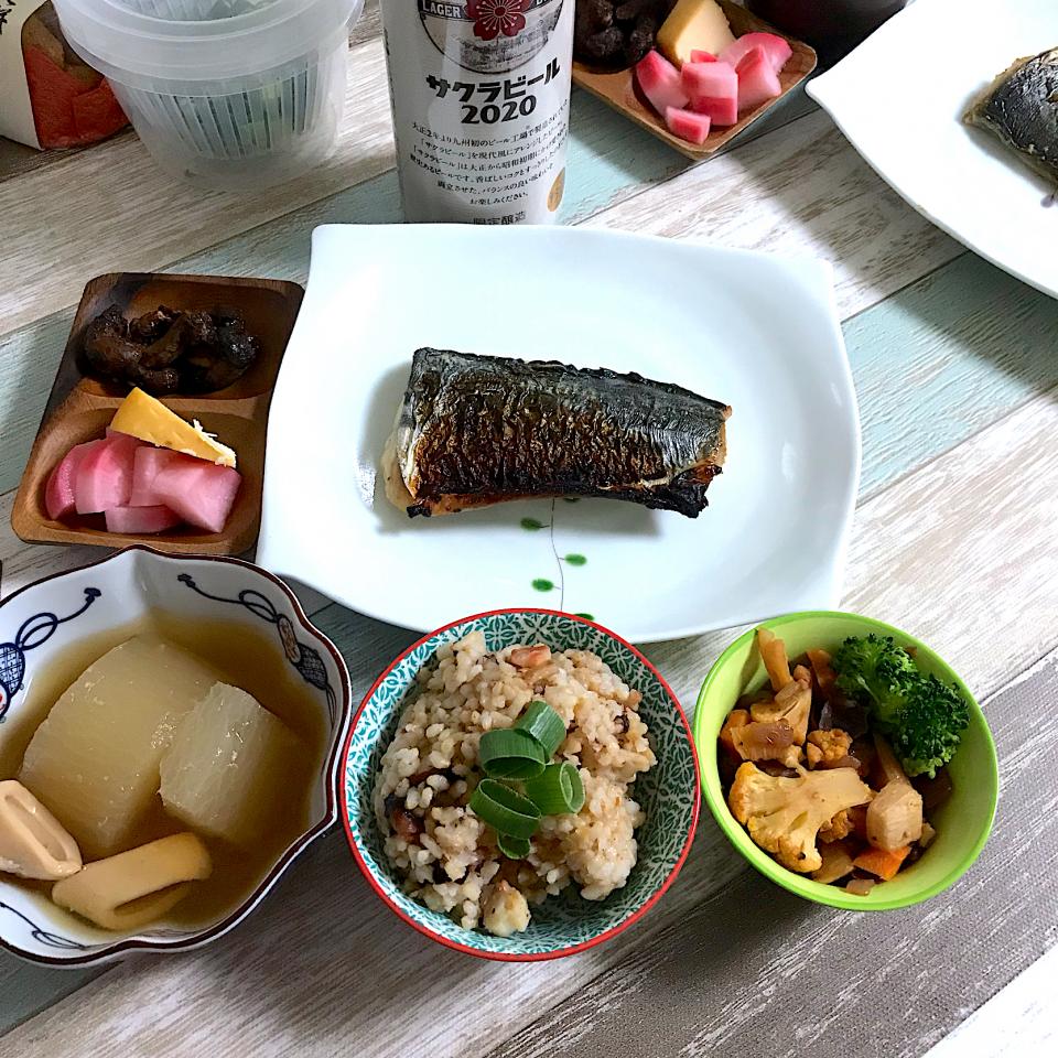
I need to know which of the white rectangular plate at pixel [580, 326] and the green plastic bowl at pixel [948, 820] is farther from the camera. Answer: Seen from the camera, of the white rectangular plate at pixel [580, 326] and the green plastic bowl at pixel [948, 820] the further one is the white rectangular plate.
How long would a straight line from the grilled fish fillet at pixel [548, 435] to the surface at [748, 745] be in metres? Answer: Taking depth into account, the grilled fish fillet at pixel [548, 435] and the surface at [748, 745] are 0.136 m apart.
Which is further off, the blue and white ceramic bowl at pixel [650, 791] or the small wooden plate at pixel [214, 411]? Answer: Of the blue and white ceramic bowl at pixel [650, 791] and the small wooden plate at pixel [214, 411], the one farther from the camera is the small wooden plate.
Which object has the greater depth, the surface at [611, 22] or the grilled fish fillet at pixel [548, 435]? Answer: Between the surface at [611, 22] and the grilled fish fillet at pixel [548, 435], the one lying at greater depth is the surface at [611, 22].
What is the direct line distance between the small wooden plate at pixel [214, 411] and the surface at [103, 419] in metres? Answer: Taking depth into account, the small wooden plate at pixel [214, 411] and the surface at [103, 419] are 0.040 m apart.
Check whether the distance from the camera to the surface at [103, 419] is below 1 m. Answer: yes
